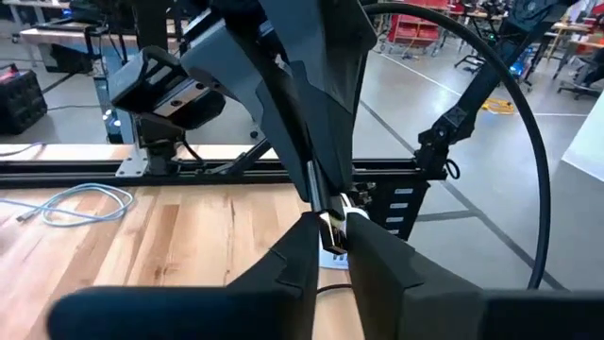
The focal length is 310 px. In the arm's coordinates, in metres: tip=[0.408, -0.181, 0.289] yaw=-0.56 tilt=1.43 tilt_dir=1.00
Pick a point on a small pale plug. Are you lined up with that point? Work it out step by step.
Small pale plug: pixel (331, 229)
Going straight down, the gripper lands at: (332, 225)
Offset right in the picture ≈ 0.000 m
Offset up in the picture ≈ -0.005 m
Picture right, in the arm's axes = (cos(yaw), sin(yaw)) = (cos(-0.56), sin(-0.56)) = (0.847, -0.531)
Picture up, in the arm's axes = (-sin(yaw), cos(yaw)) = (0.531, 0.847)
Move = offset right * picture right + offset up * picture up = 0.000 * (0.847, -0.531) + (-0.005) * (0.531, 0.847) = (-0.003, -0.004) m
Goal = tip + move = (0.408, -0.181) + (-0.003, -0.004) = (0.405, -0.185) m
Distance to move = sqrt((-0.003)^2 + (-0.004)^2) = 0.005 m
Lined up (within 0.02 m)? 0.005 < 0.02, so yes
